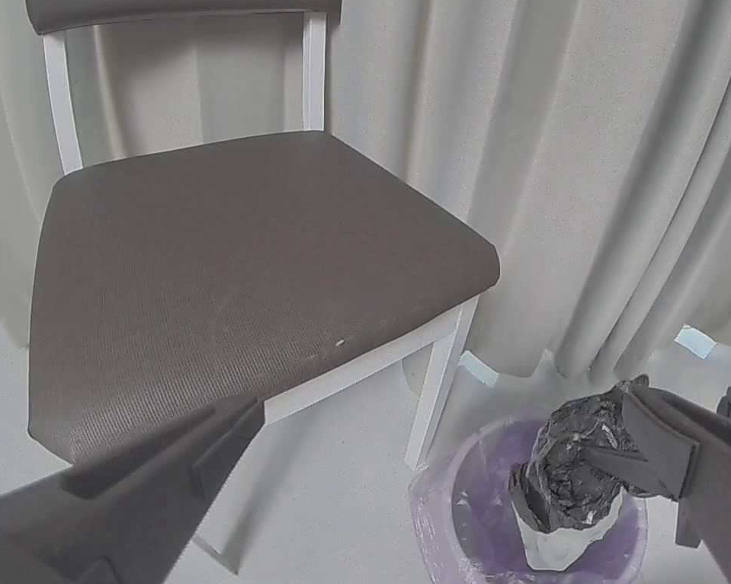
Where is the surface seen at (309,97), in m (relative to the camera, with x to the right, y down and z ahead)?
(-0.090, -0.280, 0.530)

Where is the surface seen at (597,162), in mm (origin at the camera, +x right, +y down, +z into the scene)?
(312, -166, 449)

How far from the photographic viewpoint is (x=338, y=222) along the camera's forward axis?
361 millimetres

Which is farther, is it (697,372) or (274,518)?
(697,372)

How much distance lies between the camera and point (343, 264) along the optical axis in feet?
1.041

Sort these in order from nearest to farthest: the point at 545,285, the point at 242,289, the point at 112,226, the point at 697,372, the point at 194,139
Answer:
1. the point at 242,289
2. the point at 112,226
3. the point at 194,139
4. the point at 545,285
5. the point at 697,372

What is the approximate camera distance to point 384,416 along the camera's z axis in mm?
704

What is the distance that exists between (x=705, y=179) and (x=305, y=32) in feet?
2.049

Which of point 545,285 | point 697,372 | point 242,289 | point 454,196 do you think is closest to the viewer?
point 242,289

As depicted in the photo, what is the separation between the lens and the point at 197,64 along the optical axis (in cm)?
45.9

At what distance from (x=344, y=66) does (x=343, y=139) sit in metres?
0.105

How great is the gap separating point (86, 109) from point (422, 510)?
0.643m

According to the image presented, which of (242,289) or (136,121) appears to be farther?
(136,121)

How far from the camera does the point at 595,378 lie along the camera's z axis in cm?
73.8

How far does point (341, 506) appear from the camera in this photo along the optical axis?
59.0 cm

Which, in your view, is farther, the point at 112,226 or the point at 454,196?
the point at 454,196

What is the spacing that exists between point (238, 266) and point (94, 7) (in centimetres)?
33.4

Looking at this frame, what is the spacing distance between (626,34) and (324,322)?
0.474 meters

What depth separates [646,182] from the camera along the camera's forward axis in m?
0.478

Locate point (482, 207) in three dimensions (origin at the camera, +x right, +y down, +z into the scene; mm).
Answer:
(150, -107, 484)

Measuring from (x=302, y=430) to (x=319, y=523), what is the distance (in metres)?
0.159

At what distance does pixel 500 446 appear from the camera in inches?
17.23

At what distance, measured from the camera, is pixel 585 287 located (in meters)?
0.668
